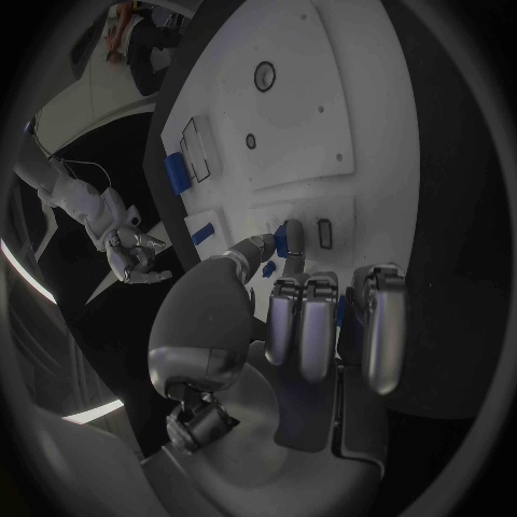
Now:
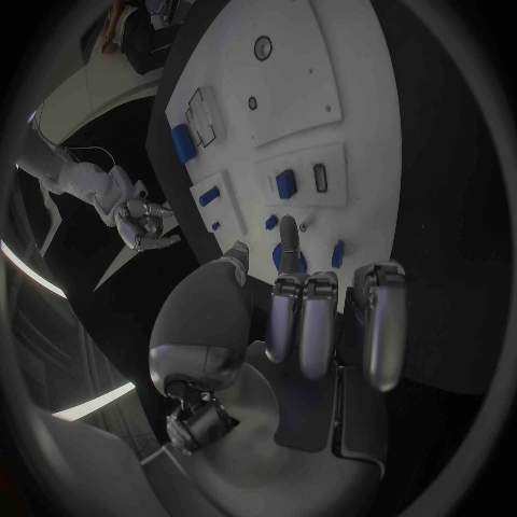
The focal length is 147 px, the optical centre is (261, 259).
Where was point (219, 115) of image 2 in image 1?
[214, 149]
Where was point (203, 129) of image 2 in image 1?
[197, 163]
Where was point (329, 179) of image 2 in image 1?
[334, 236]
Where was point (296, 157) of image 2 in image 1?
[299, 208]
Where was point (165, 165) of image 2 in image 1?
[161, 189]
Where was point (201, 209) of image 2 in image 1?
[195, 245]
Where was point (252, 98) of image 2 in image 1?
[250, 135]
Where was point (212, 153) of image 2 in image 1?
[207, 188]
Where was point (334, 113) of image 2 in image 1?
[346, 164]
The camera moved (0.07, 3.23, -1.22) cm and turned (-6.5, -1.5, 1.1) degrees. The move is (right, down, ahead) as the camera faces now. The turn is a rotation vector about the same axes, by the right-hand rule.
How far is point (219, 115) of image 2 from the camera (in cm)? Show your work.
In image 1: (214, 149)
Lens distortion: too large to triangulate
Depth ≈ 16.7 cm
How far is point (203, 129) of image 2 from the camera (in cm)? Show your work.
In image 1: (197, 163)
Lens distortion: too large to triangulate
Depth ≈ 18.0 cm
